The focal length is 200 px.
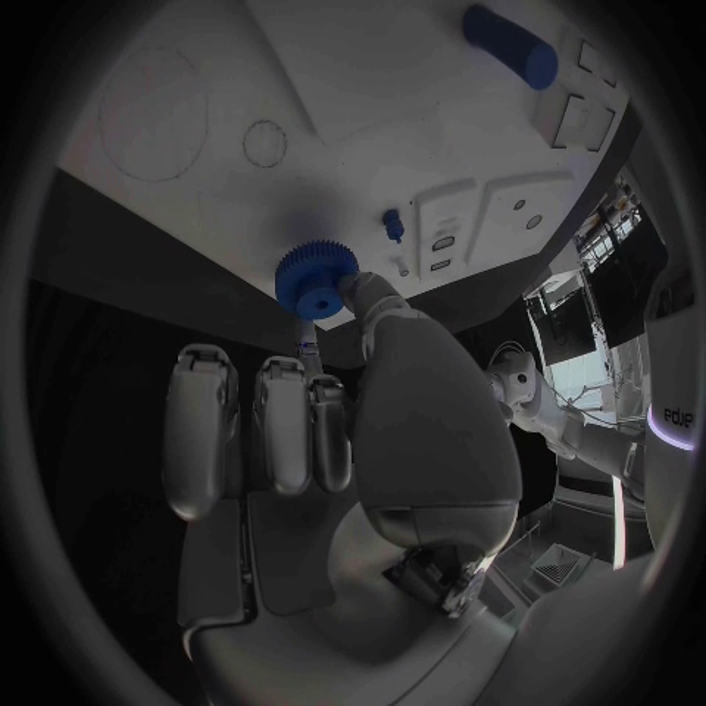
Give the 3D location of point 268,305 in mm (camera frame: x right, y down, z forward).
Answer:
(-94, -44, 219)

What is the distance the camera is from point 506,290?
354 mm

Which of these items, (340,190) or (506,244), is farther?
(506,244)

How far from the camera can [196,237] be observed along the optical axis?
10.6cm

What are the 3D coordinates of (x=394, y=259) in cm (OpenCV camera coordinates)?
(4.9, -7.8, 19.8)

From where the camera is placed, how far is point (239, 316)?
0.222 m

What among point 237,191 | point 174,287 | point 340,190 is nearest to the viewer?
point 237,191

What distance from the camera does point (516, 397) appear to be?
294 mm

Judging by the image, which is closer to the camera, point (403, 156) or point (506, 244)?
point (403, 156)

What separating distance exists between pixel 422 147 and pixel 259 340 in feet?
0.952

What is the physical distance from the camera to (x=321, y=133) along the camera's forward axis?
70 mm

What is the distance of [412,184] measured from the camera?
11.8 cm

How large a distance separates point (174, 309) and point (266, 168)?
0.561ft

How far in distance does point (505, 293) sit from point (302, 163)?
482 mm

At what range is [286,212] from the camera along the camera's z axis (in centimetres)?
11.9

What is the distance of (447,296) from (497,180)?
0.218m

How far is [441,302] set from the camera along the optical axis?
0.342m
